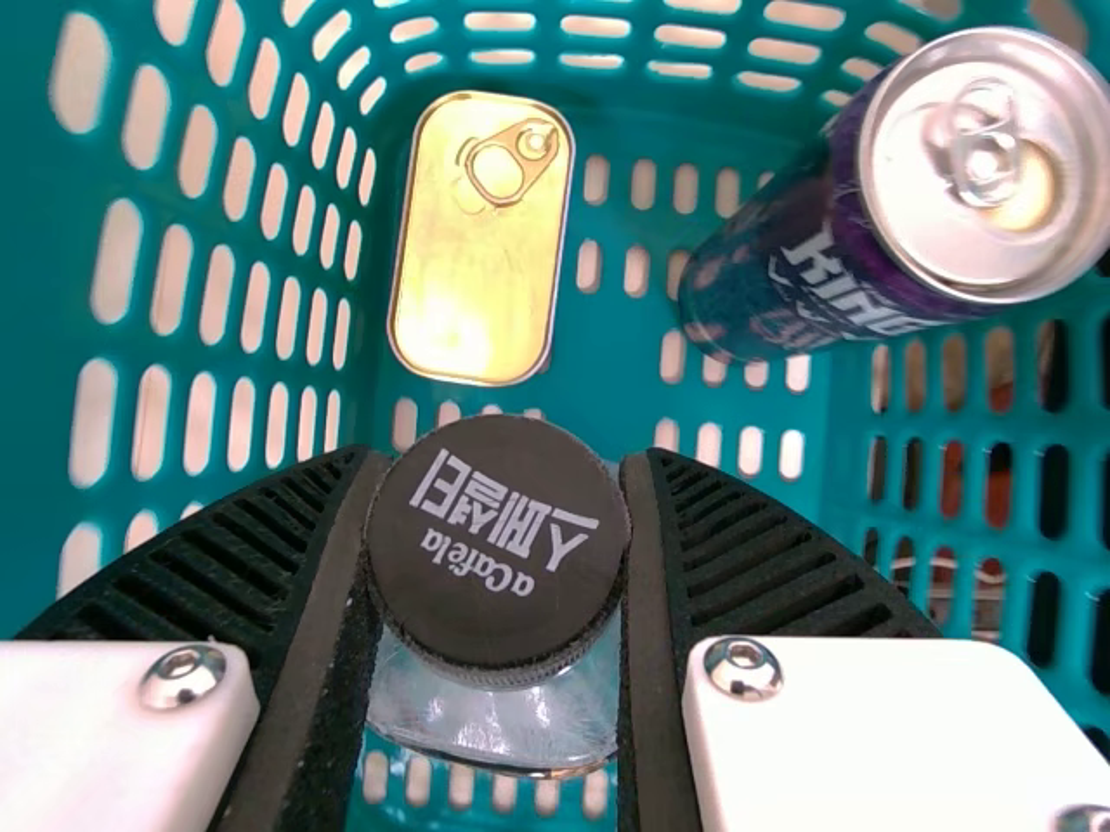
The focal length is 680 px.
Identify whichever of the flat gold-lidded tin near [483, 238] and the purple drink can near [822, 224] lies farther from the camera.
flat gold-lidded tin
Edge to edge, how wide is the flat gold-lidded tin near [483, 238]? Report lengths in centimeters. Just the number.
5.6
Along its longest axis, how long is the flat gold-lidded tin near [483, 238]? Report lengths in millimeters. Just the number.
102
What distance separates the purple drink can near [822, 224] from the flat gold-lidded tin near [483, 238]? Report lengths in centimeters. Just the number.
12.2
